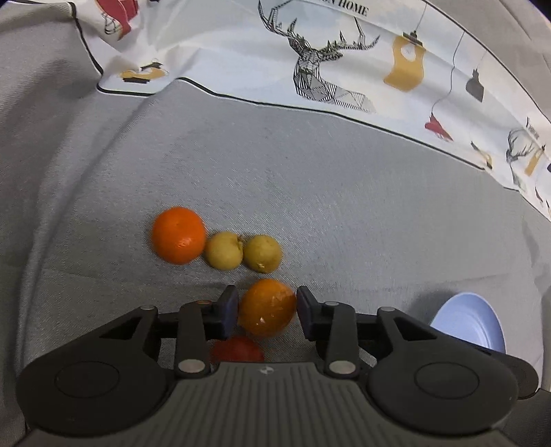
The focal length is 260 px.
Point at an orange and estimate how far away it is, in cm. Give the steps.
Pixel: (178, 233)
Edges: (171, 263), (185, 208)
Size in the image = sqrt((185 - 171)^2 + (263 - 208)^2) = 57 px
Real size: about 3.8 cm
Distance from the camera = focal length * real size / size in the image = 260 * 3.8 / 57 = 17.3 cm
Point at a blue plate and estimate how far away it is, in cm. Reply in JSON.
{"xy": [465, 317], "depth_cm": 21.4}
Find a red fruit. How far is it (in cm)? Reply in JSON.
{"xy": [240, 348], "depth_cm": 13.8}
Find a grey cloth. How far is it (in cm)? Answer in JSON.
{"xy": [377, 219], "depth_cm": 24.3}
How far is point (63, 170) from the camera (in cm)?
17.2
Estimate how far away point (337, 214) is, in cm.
23.1
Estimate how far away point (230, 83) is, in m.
0.265
